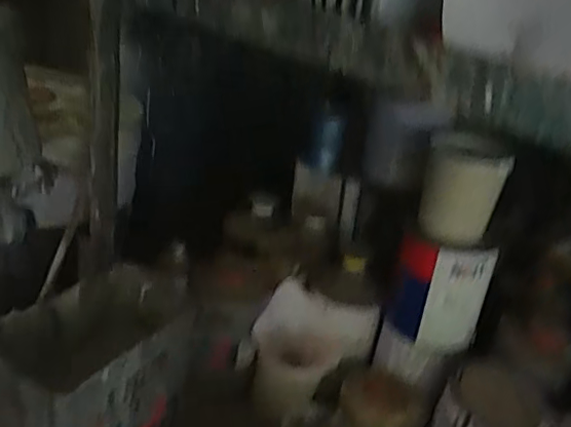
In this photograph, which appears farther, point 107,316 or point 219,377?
point 219,377

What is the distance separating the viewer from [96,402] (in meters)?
0.48

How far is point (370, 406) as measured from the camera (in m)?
0.67

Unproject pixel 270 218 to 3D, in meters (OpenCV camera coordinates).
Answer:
(-0.021, 0.006, 0.831)

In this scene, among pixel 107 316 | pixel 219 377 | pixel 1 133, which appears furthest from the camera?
pixel 219 377

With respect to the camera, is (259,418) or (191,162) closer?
(259,418)

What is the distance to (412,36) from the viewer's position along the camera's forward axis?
41.0cm

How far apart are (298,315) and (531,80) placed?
17.39 inches

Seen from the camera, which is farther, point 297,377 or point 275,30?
point 297,377

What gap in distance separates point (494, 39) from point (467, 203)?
0.22 meters

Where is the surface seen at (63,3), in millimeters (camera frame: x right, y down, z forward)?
(-260, -246, 704)

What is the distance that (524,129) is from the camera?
36.1cm

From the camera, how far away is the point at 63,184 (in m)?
0.58

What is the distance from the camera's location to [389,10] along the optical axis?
1.532 feet

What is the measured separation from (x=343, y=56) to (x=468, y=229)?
0.922 feet

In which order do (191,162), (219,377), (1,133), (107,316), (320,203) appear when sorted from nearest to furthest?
1. (1,133)
2. (107,316)
3. (219,377)
4. (320,203)
5. (191,162)

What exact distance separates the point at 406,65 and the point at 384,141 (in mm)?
301

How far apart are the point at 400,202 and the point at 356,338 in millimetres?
178

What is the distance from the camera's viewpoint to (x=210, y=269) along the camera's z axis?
70.6 centimetres

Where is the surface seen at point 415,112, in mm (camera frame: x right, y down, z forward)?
(149, -116, 689)

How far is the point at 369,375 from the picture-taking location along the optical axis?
70.0 centimetres

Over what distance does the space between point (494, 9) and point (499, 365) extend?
42.1 cm

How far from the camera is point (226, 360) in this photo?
69.7cm
